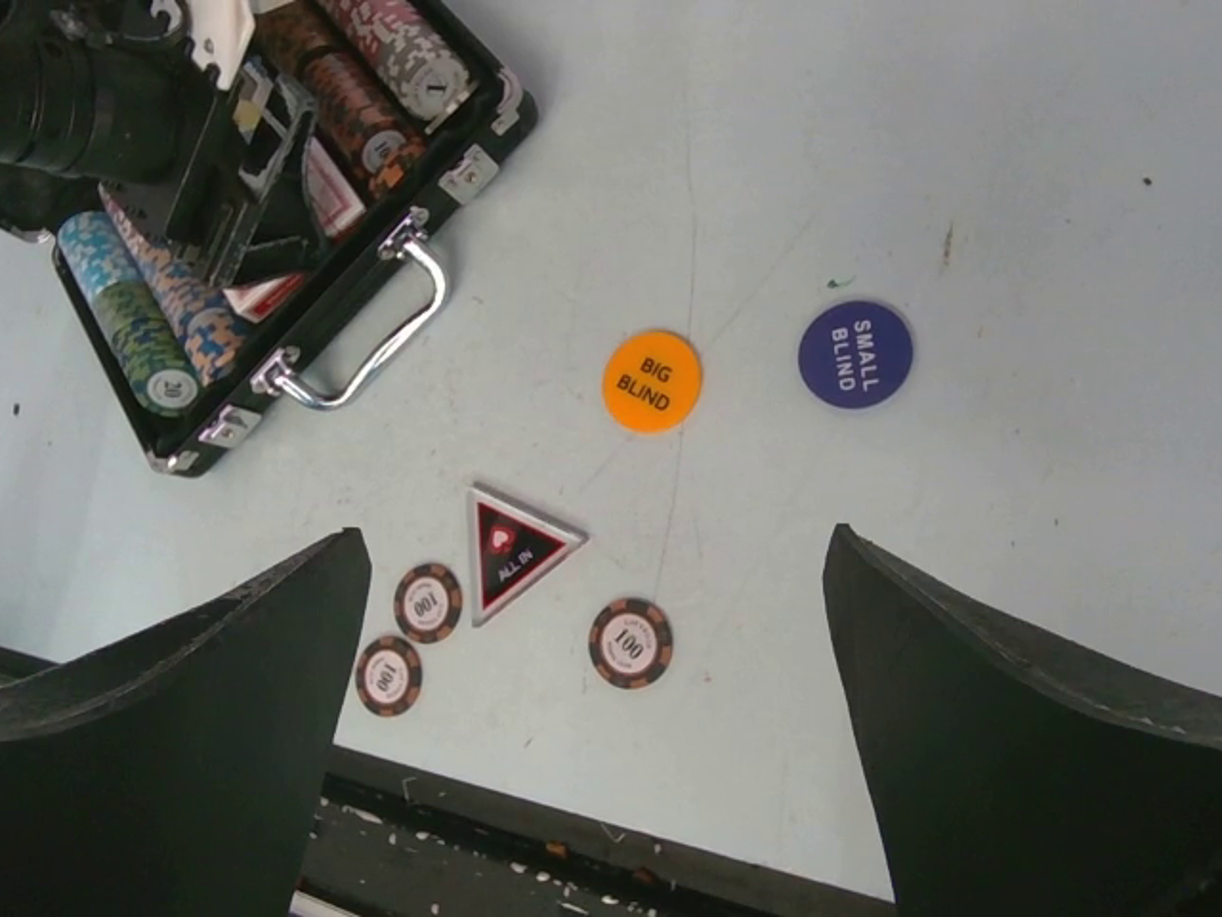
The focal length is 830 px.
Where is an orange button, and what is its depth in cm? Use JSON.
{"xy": [652, 371], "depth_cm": 39.1}
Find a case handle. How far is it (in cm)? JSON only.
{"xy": [275, 381], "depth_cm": 44.9}
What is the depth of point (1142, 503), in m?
0.306
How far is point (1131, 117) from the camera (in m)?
0.329
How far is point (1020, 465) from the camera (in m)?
0.324
